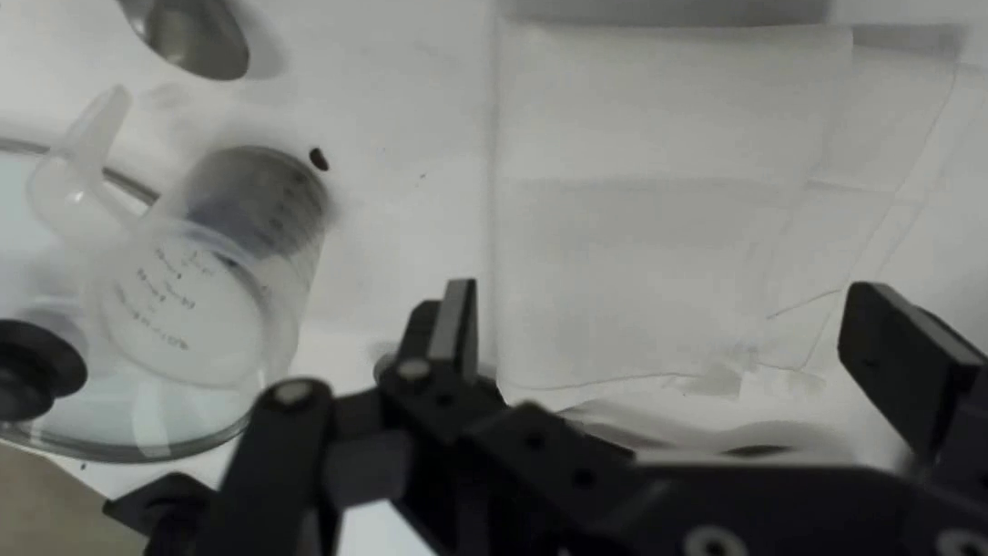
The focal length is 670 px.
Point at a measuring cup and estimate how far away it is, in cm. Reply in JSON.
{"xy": [200, 267], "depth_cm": 25.9}
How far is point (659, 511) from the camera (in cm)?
7.7
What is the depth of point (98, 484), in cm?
48.9
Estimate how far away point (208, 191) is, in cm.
27.7
